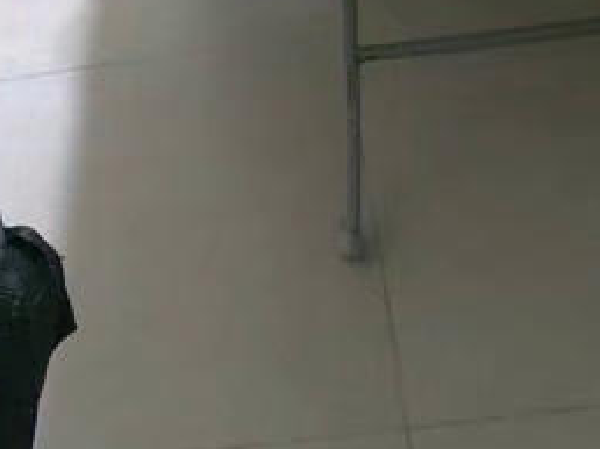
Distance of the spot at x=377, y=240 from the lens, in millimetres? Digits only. 1010
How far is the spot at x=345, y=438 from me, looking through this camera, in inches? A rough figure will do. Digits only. 35
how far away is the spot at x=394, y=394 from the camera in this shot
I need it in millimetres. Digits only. 906
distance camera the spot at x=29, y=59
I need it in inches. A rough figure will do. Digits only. 50
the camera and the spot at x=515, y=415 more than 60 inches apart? no
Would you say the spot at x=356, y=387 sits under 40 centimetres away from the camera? no
